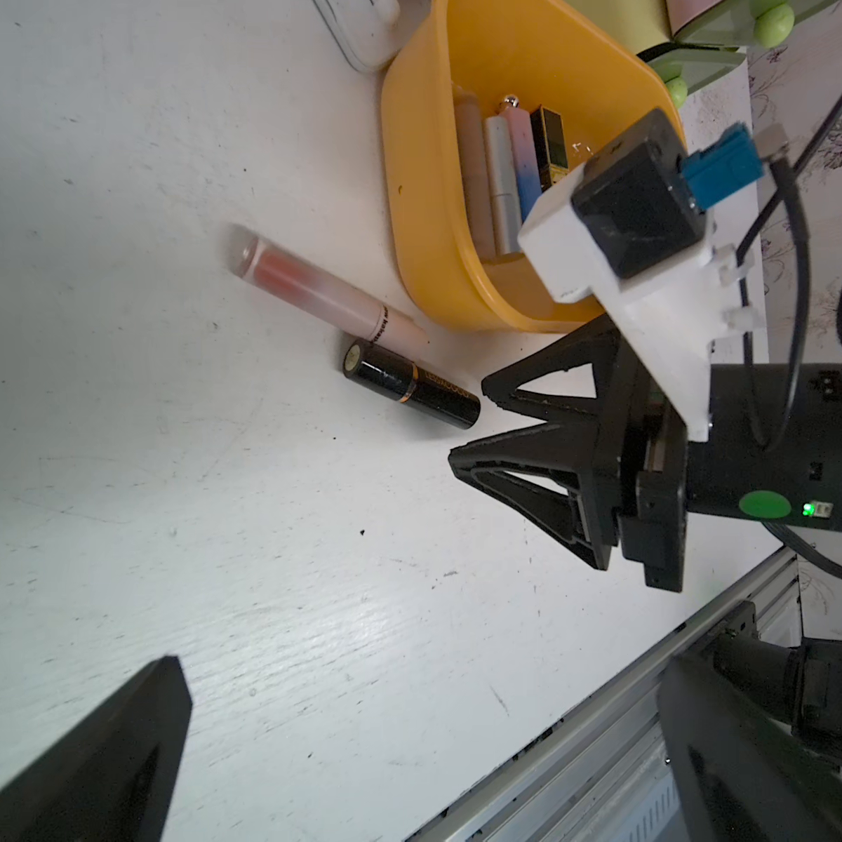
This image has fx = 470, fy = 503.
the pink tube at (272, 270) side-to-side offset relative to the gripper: left: 69 mm
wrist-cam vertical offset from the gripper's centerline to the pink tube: up: 50 mm
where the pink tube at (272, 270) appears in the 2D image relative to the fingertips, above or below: above
